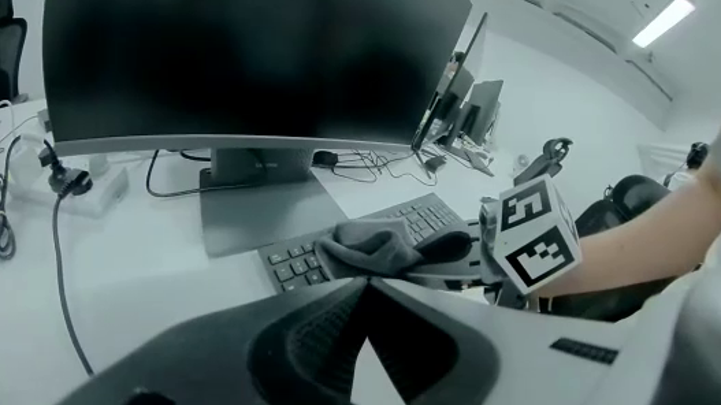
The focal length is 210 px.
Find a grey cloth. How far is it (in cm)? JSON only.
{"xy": [363, 246], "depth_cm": 25.1}
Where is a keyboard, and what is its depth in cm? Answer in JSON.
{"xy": [293, 264], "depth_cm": 22.0}
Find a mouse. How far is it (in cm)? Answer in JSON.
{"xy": [450, 242], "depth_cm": 25.2}
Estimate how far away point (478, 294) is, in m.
0.29
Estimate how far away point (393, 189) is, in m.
0.51
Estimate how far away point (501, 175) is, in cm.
113.4
